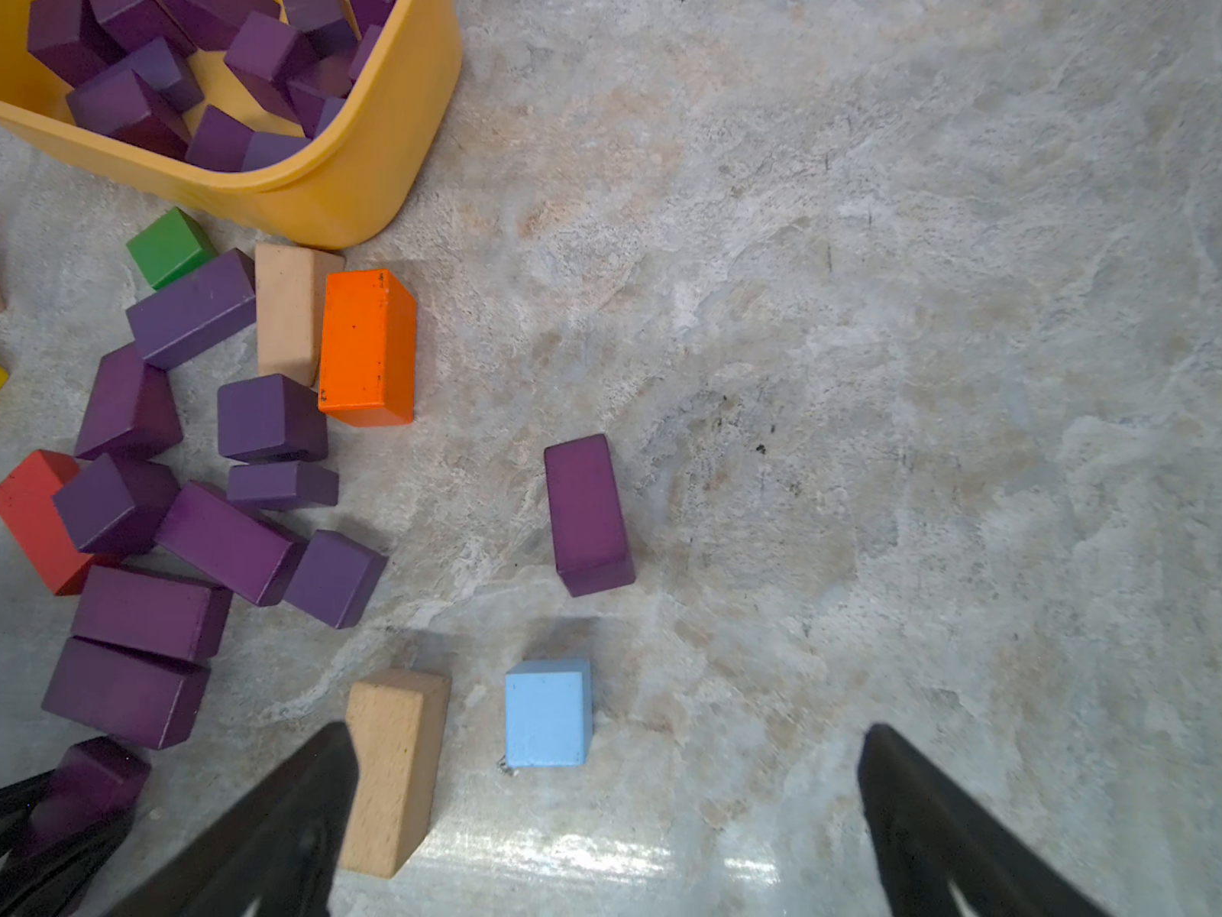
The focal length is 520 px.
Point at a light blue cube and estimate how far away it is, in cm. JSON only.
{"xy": [550, 714], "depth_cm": 20.7}
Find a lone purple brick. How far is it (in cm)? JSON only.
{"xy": [589, 513], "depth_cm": 23.2}
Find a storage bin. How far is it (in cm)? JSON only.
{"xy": [362, 182], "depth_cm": 23.7}
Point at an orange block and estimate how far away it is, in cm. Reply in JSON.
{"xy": [369, 349], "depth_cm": 23.6}
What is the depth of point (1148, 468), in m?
0.241
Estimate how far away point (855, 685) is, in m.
0.231
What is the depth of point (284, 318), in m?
0.258
